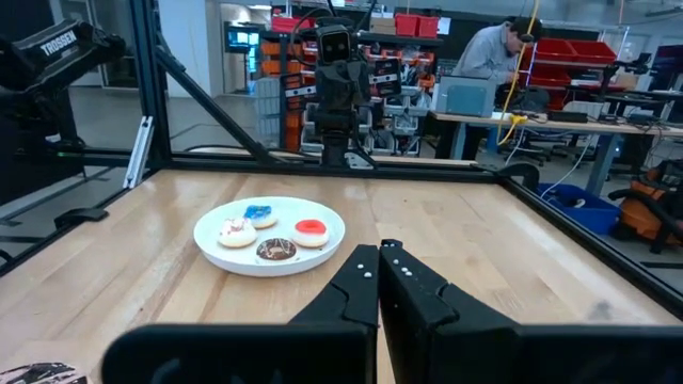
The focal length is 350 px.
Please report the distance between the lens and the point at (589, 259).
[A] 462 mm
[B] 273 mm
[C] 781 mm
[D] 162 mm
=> A
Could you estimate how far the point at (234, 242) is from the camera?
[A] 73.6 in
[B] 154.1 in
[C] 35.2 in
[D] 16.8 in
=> D
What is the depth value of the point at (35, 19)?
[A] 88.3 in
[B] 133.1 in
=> A
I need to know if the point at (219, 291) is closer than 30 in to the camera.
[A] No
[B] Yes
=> B
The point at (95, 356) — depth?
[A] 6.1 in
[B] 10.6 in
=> B
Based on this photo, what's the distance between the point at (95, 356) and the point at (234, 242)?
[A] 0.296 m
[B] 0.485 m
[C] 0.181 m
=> C
